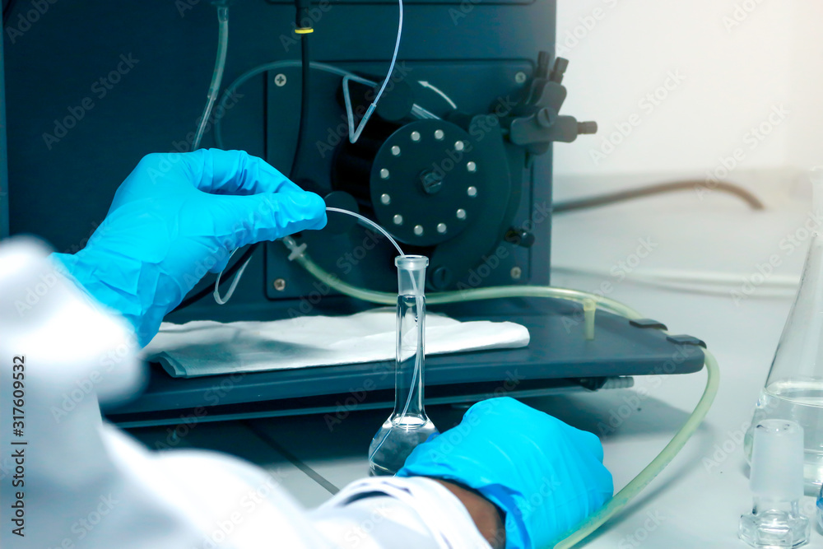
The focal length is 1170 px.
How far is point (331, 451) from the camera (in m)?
0.736
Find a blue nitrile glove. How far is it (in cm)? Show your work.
Pixel: (185, 228)
Endpoints: (79, 282), (284, 176)
Size in pixels = √((284 - 79)² + (282 - 176)²) = 231 px
Real size ≈ 13.8 cm
Distance = focal length × real size / size in pixels = 1170 × 13.8 / 231 = 69.9 cm
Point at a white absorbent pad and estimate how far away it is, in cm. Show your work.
Pixel: (312, 343)
Endpoints: (144, 350), (526, 330)
Size in pixels = √((526 - 144)² + (350 - 330)²) = 383 px
Real size ≈ 24.8 cm
Distance = focal length × real size / size in pixels = 1170 × 24.8 / 383 = 75.8 cm
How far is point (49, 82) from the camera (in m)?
0.826
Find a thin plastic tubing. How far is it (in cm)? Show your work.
Pixel: (413, 285)
Endpoints: (329, 206), (408, 408)
Size in pixels = √((408 - 329)² + (408 - 206)²) = 217 px
Real size ≈ 12.7 cm
Distance = focal length × real size / size in pixels = 1170 × 12.7 / 217 = 68.5 cm
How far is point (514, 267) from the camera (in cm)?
94.5
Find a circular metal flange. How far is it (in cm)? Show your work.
Pixel: (427, 183)
Endpoints: (416, 244), (437, 120)
Size in pixels = √((437 - 416)² + (244 - 120)²) = 126 px
Real size ≈ 9.0 cm
Distance = focal length × real size / size in pixels = 1170 × 9.0 / 126 = 83.6 cm
